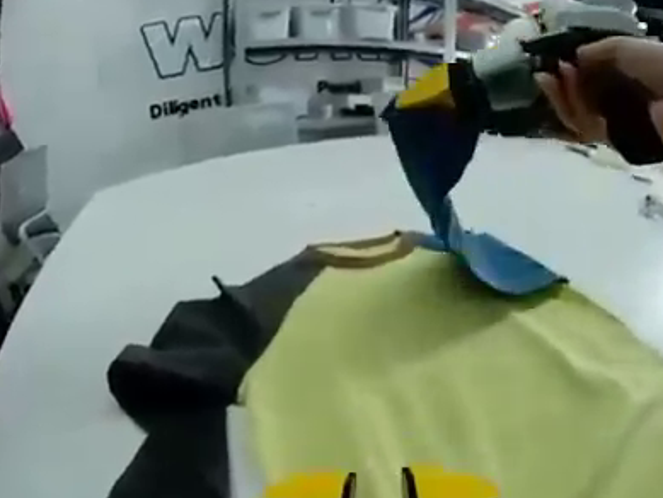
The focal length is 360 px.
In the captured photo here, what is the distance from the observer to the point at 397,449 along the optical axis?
0.187 m

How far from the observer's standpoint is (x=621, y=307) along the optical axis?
301mm

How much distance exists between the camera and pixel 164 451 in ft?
0.619

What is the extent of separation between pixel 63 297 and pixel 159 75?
7.813ft

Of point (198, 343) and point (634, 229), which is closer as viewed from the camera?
point (198, 343)

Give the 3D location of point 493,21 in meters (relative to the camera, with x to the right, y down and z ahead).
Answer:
(1.369, -2.166, 2.594)

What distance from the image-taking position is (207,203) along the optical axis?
0.649m

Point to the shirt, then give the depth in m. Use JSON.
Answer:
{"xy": [464, 394], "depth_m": 0.221}

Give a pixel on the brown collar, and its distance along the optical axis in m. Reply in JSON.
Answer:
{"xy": [358, 251], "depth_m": 0.415}

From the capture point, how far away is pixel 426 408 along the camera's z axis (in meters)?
0.213

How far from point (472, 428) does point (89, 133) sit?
2758mm

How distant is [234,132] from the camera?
131.0 centimetres

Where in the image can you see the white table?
(38, 394)

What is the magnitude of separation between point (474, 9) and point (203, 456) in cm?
343.3

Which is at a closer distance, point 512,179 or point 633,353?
point 633,353

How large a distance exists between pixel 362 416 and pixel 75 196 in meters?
2.743

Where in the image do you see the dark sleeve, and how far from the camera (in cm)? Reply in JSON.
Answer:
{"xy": [183, 403], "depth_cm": 22.2}

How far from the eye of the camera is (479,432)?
19.1 cm

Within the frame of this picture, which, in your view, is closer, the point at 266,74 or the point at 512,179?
the point at 512,179

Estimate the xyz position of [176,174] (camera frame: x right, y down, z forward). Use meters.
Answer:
(-0.434, -0.219, 0.938)

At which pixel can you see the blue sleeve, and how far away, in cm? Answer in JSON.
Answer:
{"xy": [503, 265], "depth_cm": 37.2}

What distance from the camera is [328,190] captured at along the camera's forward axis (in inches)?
26.08
